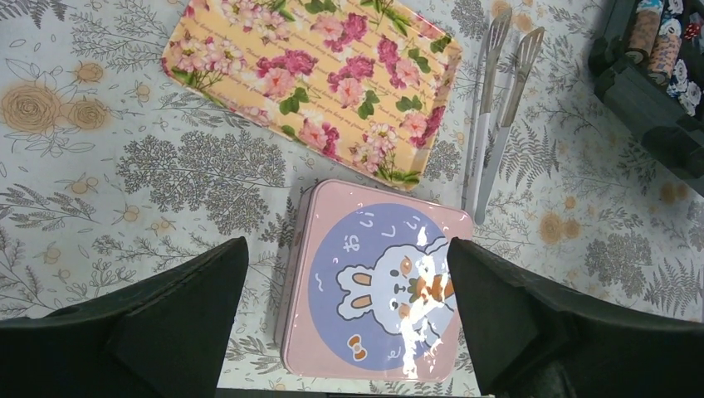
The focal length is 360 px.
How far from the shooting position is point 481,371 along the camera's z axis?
114 millimetres

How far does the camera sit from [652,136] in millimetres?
393

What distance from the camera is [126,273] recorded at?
12.76 inches

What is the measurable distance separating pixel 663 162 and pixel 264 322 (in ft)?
1.514

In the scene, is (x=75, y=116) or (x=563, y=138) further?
(x=563, y=138)

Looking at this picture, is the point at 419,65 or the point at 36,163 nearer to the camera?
the point at 36,163

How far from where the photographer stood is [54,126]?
0.312 m

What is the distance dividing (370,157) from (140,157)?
234mm

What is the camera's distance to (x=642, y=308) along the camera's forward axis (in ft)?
1.860

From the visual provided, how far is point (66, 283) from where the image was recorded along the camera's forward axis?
1.011 ft

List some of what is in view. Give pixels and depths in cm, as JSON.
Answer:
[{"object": "box", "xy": [374, 283], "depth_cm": 34.2}]

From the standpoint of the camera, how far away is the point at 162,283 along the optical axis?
93 millimetres

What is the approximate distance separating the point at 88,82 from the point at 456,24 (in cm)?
42.8

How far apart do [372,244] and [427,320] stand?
9.9cm

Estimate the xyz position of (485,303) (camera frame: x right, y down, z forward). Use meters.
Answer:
(0.041, 0.032, 0.111)

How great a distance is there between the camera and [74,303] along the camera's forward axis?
0.309m

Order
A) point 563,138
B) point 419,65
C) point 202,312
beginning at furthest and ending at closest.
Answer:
1. point 563,138
2. point 419,65
3. point 202,312

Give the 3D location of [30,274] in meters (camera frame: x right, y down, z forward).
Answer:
(-0.274, 0.061, 0.300)
